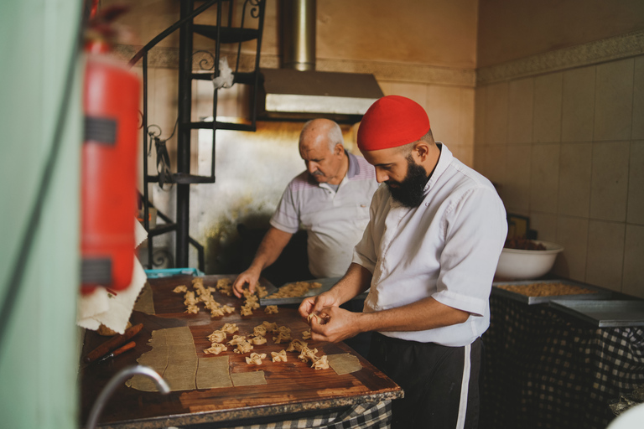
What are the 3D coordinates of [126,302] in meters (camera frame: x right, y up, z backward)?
(-0.43, -0.20, -1.09)

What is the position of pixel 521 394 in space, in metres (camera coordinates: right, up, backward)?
(1.16, -1.04, -2.86)

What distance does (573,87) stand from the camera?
3.48 m

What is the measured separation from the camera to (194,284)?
2.62 m

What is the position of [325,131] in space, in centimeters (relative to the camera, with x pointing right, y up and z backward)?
(2, 47, -280)

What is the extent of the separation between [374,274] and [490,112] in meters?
3.01

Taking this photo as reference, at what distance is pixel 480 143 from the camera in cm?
454

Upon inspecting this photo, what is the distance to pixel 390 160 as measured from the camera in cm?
171

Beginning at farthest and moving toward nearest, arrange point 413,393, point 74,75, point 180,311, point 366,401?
point 180,311, point 413,393, point 366,401, point 74,75

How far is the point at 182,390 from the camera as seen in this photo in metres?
1.42

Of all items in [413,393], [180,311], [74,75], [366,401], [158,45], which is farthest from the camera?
[158,45]

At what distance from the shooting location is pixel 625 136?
10.1 feet

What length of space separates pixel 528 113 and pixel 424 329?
2.82m

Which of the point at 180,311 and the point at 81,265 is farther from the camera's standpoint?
the point at 180,311

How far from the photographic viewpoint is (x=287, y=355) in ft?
5.62

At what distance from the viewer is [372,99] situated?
12.0 feet

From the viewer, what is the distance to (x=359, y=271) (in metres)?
2.14

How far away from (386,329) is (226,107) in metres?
2.83

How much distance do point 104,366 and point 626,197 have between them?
305 centimetres

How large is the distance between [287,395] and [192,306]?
0.95 metres

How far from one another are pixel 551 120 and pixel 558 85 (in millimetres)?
248

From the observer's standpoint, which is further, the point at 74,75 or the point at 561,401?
the point at 561,401

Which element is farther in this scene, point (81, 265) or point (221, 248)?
point (221, 248)
